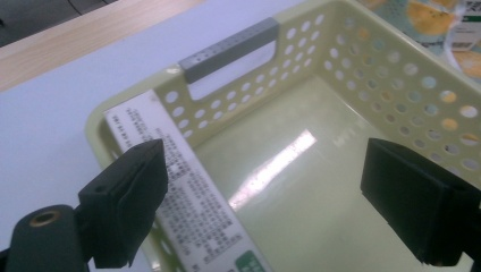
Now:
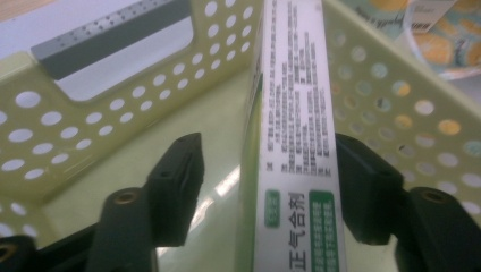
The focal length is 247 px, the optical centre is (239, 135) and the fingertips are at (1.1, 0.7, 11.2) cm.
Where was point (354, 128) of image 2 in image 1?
[402, 130]
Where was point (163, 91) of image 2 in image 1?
[246, 95]
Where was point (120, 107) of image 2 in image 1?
[217, 106]
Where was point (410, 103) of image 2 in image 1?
[453, 107]
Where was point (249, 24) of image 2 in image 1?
[313, 44]
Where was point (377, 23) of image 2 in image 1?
[420, 44]
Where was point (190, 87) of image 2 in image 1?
[263, 94]
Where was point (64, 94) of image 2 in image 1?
[189, 94]
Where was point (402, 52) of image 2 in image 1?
[441, 63]
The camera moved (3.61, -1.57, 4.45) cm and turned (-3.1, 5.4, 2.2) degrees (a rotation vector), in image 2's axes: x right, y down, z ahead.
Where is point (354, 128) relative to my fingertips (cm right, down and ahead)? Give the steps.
In image 1: (402, 130)
Lens distortion: small, but there's too little parallax to triangulate reliably
Depth by eye: about 17.5 cm
Right of the camera = (x - centre x) * depth / focal length = (354 - 239) * 17.5 / 247 = 8.1 cm
Down from the camera = (y - centre y) * depth / focal length = (128 - 135) * 17.5 / 247 = -0.5 cm
Offset = (right, down, depth) - fingertips = (8.1, -0.5, 17.5) - (1.1, 0.7, 11.2) = (7.0, -1.2, 6.3) cm
Is that point where the fingertips would close? no
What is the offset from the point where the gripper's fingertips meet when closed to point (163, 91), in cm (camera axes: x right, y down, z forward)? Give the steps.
In image 1: (246, 95)
Lens distortion: small
Without the rotation = (246, 95) rotated by (3.1, -5.4, -2.2) degrees = (221, 81)
Shift in x = 221 - 163 = 58 px
Pixels from centre = 221 - 239 = -18 px
Depth = (focal length * move right - pixels from centre * move ahead) / shift = (247 * 3.61 - (-18) * 4.45) / 58 = (891.67 - (-80.1)) / 58 = 971.77 / 58 = 16.8 cm
Right of the camera = (x - centre x) * depth / focal length = (163 - 239) * 16.8 / 247 = -5.2 cm
Down from the camera = (y - centre y) * depth / focal length = (91 - 135) * 16.8 / 247 = -3.0 cm
Offset = (right, down, depth) - fingertips = (-5.2, -3.0, 16.8) - (1.1, 0.7, 11.2) = (-6.3, -3.7, 5.6) cm
Is that point where the fingertips would close? no
